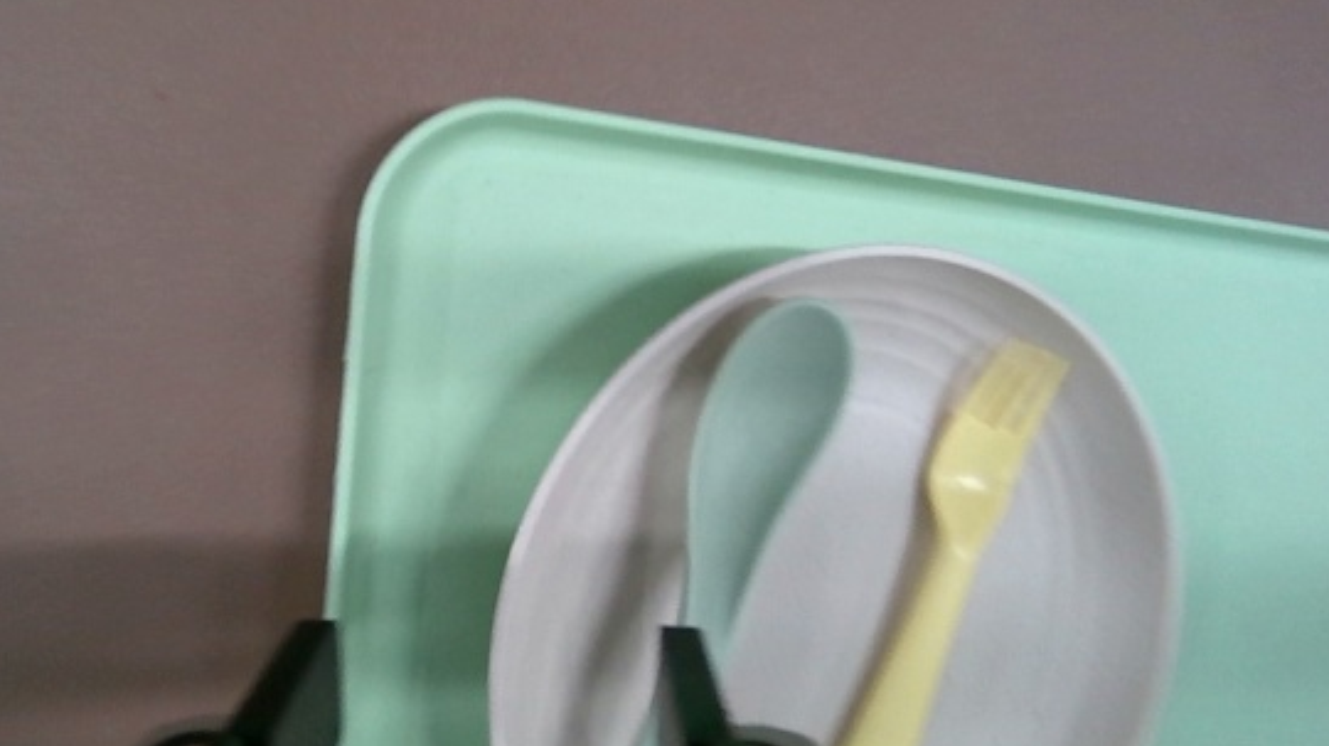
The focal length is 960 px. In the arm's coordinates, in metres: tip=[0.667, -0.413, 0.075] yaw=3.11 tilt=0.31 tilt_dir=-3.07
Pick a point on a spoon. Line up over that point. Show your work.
Spoon: at (781, 380)
Where the gripper would land: (429, 593)
Offset right in the image ≈ 0.074 m
Offset up in the image ≈ 0.050 m
Image right, in the arm's axes = (cos(yaw), sin(yaw)) = (cos(3.11), sin(3.11)) = (-1.000, 0.032)
Image up, in the arm's axes = (-sin(yaw), cos(yaw)) = (-0.032, -1.000)
Move = offset right * image right + offset up * image up = 0.074 * (-1.000, 0.032) + 0.050 * (-0.032, -1.000) = (-0.076, -0.048) m
Target = tip + move = (0.667, -0.413) + (-0.076, -0.048) = (0.591, -0.461) m
Distance to move = sqrt((-0.076)^2 + (-0.048)^2) = 0.090 m
Already lined up (within 0.02 m)? 0.090 >= 0.02, so no
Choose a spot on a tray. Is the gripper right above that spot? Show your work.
Tray: at (535, 237)
Where the gripper would land: (429, 593)
Offset right in the image ≈ 0.027 m
Offset up in the image ≈ 0.085 m
Image right, in the arm's axes = (cos(yaw), sin(yaw)) = (cos(3.11), sin(3.11)) = (-1.000, 0.032)
Image up, in the arm's axes = (-sin(yaw), cos(yaw)) = (-0.032, -1.000)
Move = offset right * image right + offset up * image up = 0.027 * (-1.000, 0.032) + 0.085 * (-0.032, -1.000) = (-0.030, -0.084) m
Target = tip + move = (0.667, -0.413) + (-0.030, -0.084) = (0.637, -0.497) m
Distance to move = sqrt((-0.030)^2 + (-0.084)^2) = 0.089 m
Lined up (within 0.02 m)? 0.089 >= 0.02, so no
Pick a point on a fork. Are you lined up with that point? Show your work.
Fork: at (978, 454)
Where the gripper would land: (429, 593)
Offset right in the image ≈ 0.144 m
Offset up in the image ≈ 0.027 m
Image right, in the arm's axes = (cos(yaw), sin(yaw)) = (cos(3.11), sin(3.11)) = (-1.000, 0.032)
Image up, in the arm's axes = (-sin(yaw), cos(yaw)) = (-0.032, -1.000)
Move = offset right * image right + offset up * image up = 0.144 * (-1.000, 0.032) + 0.027 * (-0.032, -1.000) = (-0.145, -0.022) m
Target = tip + move = (0.667, -0.413) + (-0.145, -0.022) = (0.522, -0.435) m
Distance to move = sqrt((-0.145)^2 + (-0.022)^2) = 0.147 m
Lined up (within 0.02 m)? 0.147 >= 0.02, so no
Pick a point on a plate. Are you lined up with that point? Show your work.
Plate: at (1059, 663)
Where the gripper would land: (429, 593)
Offset right in the image ≈ 0.171 m
Offset up in the image ≈ -0.033 m
Image right, in the arm's axes = (cos(yaw), sin(yaw)) = (cos(3.11), sin(3.11)) = (-1.000, 0.032)
Image up, in the arm's axes = (-sin(yaw), cos(yaw)) = (-0.032, -1.000)
Move = offset right * image right + offset up * image up = 0.171 * (-1.000, 0.032) + (-0.033) * (-0.032, -1.000) = (-0.170, 0.038) m
Target = tip + move = (0.667, -0.413) + (-0.170, 0.038) = (0.497, -0.375) m
Distance to move = sqrt((-0.170)^2 + 0.038^2) = 0.174 m
Lined up (within 0.02 m)? 0.174 >= 0.02, so no
